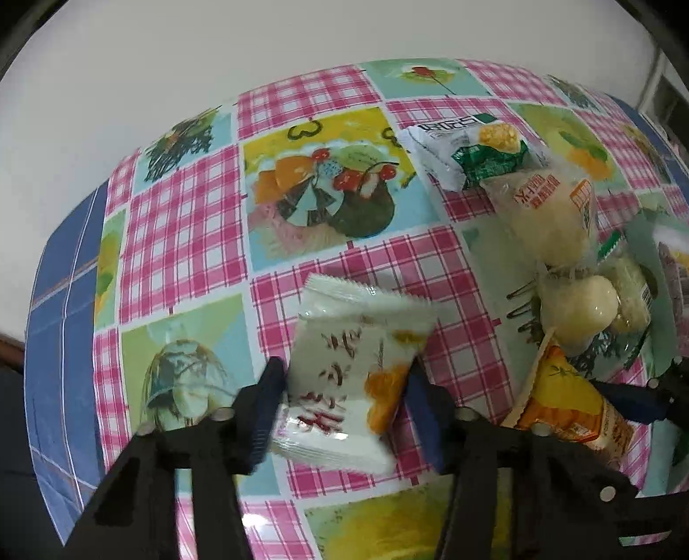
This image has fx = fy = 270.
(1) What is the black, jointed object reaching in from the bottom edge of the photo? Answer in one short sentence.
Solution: It is a robot gripper.
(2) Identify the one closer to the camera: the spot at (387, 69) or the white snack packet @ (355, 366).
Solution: The white snack packet @ (355, 366).
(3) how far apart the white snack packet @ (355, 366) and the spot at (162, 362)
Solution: 13.0 centimeters.
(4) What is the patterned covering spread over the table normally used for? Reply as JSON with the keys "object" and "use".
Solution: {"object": "tablecloth", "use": "covering and protecting a table"}
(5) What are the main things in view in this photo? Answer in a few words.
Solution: Wrapped snacks, patterned tablecloth, black gripper
